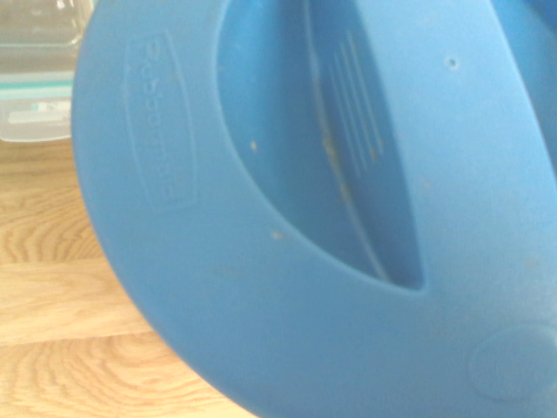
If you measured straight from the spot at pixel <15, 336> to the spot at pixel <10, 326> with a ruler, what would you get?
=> 0.7cm.
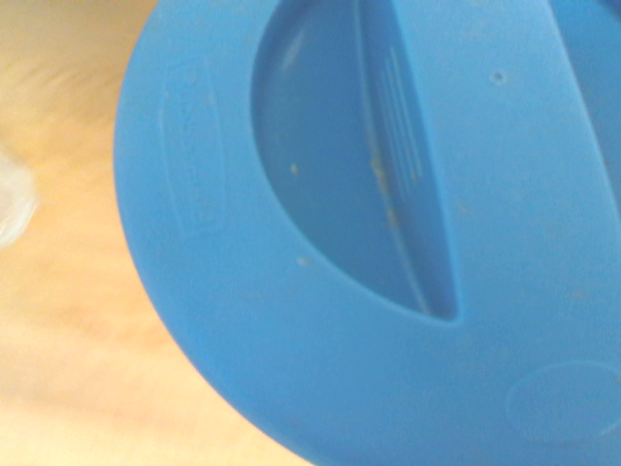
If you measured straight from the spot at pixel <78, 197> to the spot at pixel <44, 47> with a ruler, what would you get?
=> 11.1cm.
